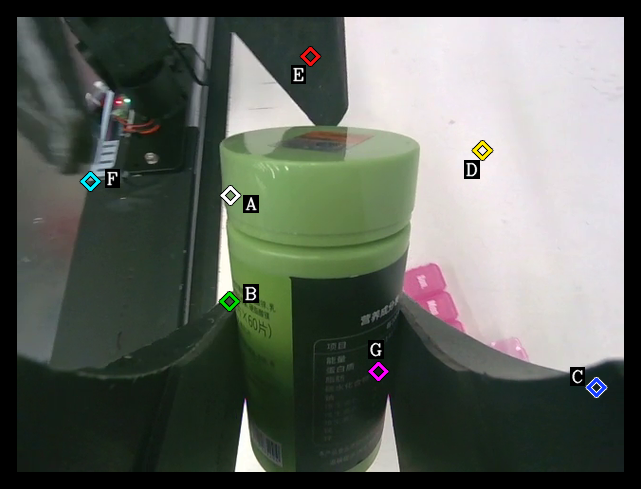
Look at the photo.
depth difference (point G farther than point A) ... 0.8 inches.
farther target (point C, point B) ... Point B.
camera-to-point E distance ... 5.1 inches.
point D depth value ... 16.4 inches.
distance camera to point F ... 17.1 inches.
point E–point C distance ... 5.1 inches.
